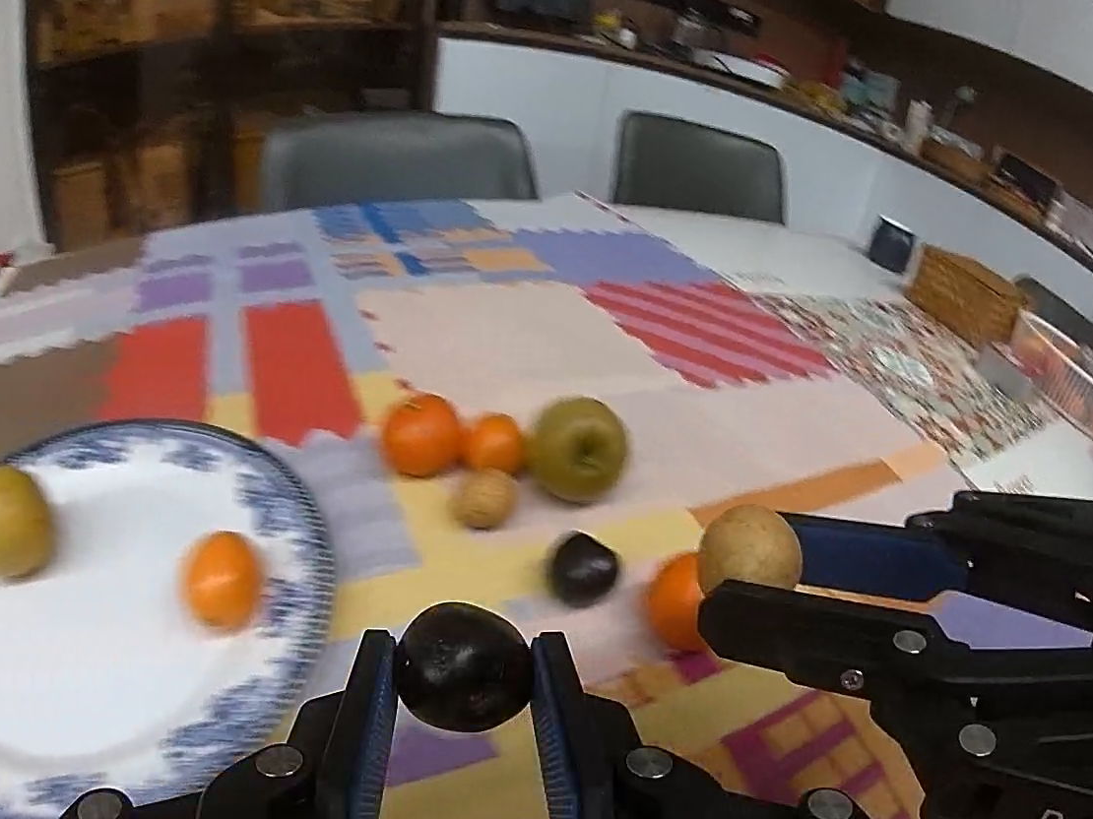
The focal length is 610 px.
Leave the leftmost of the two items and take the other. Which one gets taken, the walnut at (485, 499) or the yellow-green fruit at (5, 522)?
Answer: The walnut.
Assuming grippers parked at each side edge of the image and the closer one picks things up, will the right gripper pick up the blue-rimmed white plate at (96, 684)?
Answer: No.
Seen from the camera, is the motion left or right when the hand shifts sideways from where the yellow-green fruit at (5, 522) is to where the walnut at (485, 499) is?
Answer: Right.
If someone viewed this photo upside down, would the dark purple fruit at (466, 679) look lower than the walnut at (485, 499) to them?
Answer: No.
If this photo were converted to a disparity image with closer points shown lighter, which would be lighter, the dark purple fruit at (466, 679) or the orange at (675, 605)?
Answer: The dark purple fruit.
